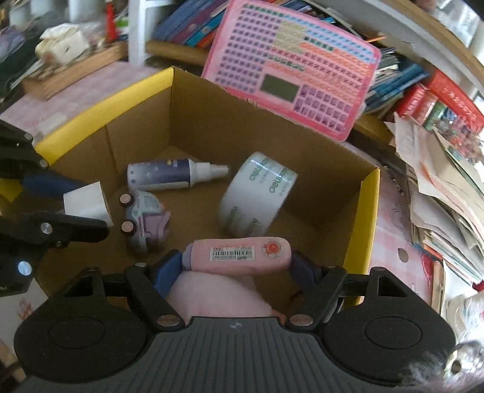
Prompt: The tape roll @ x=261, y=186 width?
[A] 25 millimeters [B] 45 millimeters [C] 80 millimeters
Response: B

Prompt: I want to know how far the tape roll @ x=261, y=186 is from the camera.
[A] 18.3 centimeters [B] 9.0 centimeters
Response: A

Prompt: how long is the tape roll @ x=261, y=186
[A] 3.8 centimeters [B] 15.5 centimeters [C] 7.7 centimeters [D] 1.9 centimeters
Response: C

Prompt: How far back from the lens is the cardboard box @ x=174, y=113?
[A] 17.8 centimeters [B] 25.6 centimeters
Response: B

